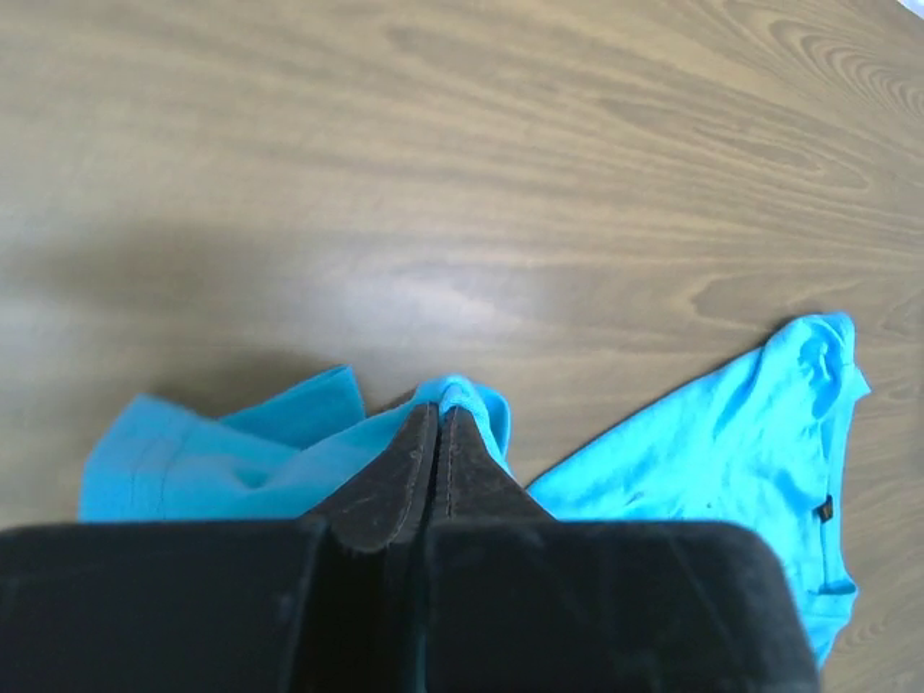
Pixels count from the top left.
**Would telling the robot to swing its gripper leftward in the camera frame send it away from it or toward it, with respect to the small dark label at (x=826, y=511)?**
Away from it

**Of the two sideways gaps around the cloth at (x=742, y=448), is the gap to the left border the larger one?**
Yes

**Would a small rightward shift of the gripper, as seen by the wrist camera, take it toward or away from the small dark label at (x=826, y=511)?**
Toward

